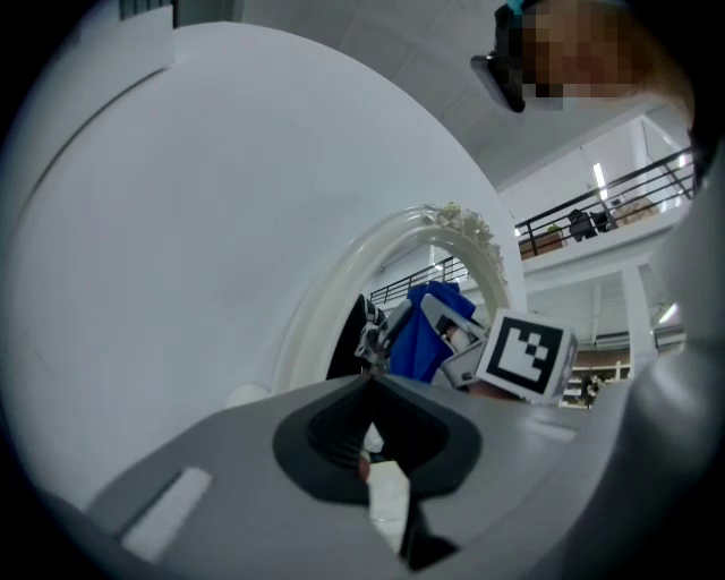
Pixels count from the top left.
- the spot at (421, 231) further than 43 centimeters from cam
- nope
- the spot at (494, 306) further than 80 centimeters from cam
- nope
- the spot at (291, 306) further than 10 centimeters from cam
- yep
